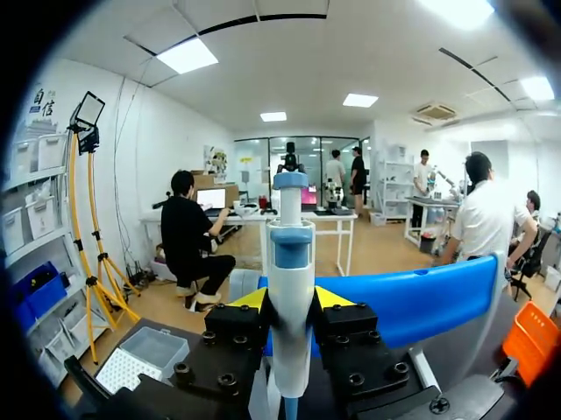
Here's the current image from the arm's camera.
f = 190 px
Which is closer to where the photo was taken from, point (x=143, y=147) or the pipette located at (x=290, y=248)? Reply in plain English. In the depth comparison of point (x=143, y=147) and the pipette located at (x=290, y=248), the closer one is the pipette located at (x=290, y=248).
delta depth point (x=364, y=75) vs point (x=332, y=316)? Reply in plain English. Relative to point (x=332, y=316), point (x=364, y=75) is further back by 1.85 m.
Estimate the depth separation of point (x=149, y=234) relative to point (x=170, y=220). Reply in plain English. Along the optical axis, point (x=149, y=234) is offset behind point (x=170, y=220) by 0.68 m.
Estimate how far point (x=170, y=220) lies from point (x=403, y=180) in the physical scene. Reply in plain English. The 3D distance between point (x=403, y=180) and point (x=170, y=220) comes to 4.67 m.
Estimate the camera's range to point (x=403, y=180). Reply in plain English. The distance from the camera to point (x=403, y=180) is 3.90 m.
